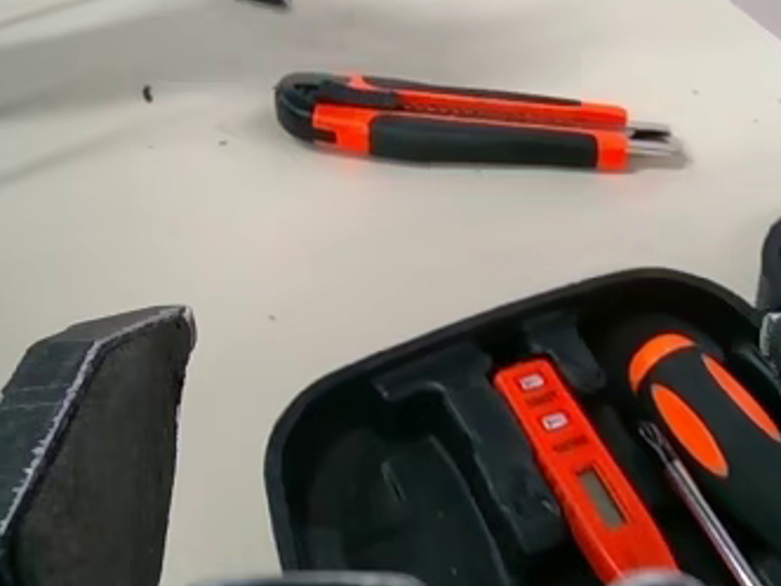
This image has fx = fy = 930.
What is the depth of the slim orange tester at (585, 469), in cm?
24.3
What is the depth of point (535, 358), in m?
0.258
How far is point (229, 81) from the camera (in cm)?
40.4
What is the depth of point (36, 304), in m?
0.320
